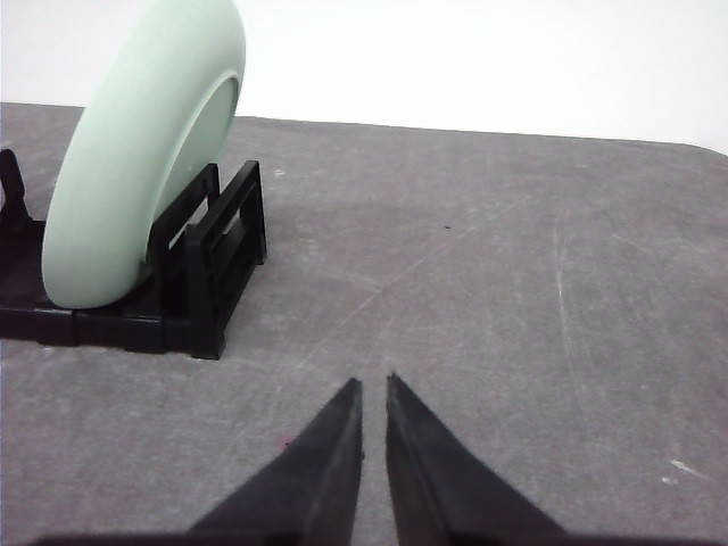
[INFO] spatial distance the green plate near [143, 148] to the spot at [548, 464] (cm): 23.5
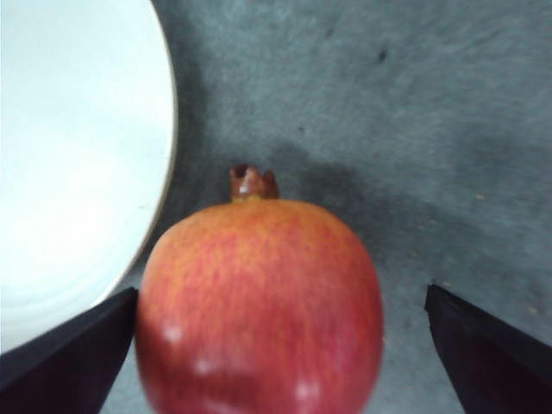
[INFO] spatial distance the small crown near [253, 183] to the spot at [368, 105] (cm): 6.7
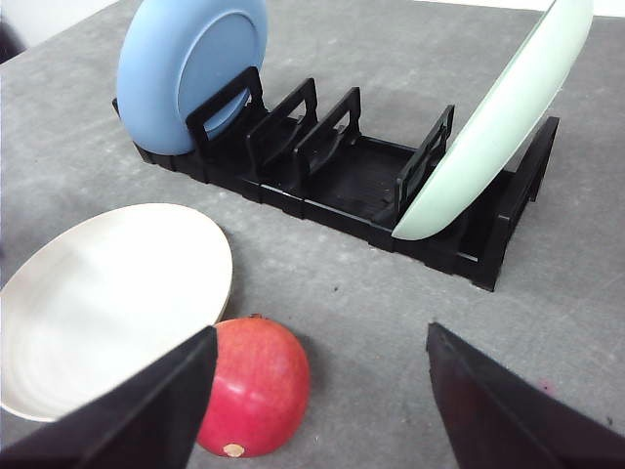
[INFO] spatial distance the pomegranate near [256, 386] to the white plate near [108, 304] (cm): 20.3
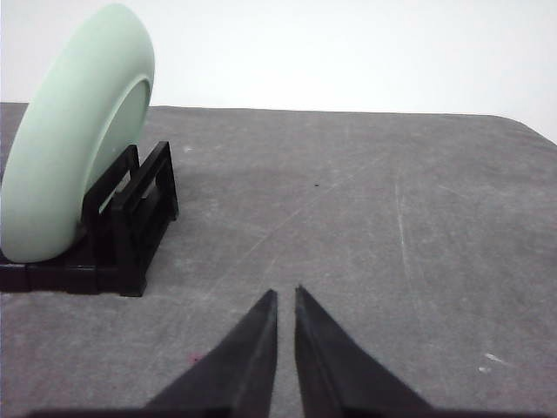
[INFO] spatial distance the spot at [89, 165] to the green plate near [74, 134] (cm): 2.7
